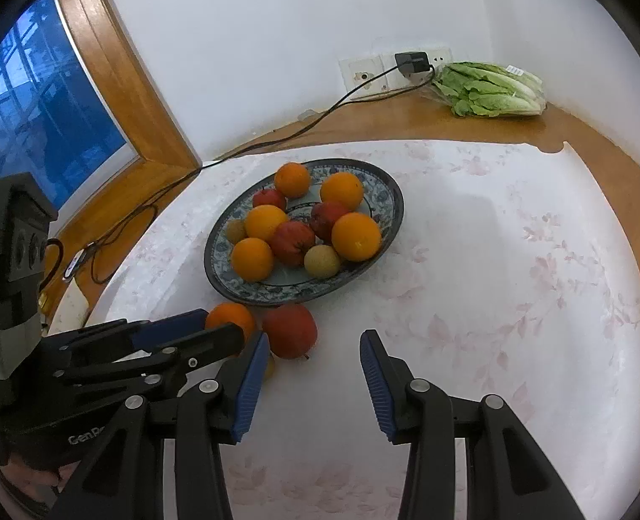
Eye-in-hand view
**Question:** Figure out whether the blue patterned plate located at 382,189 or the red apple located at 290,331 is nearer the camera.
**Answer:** Between the red apple located at 290,331 and the blue patterned plate located at 382,189, the one more in the foreground is the red apple.

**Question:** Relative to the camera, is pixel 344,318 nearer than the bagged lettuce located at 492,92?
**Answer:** Yes

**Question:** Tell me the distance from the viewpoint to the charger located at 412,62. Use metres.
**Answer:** From where the picture was taken, the charger located at 412,62 is about 0.345 m away.

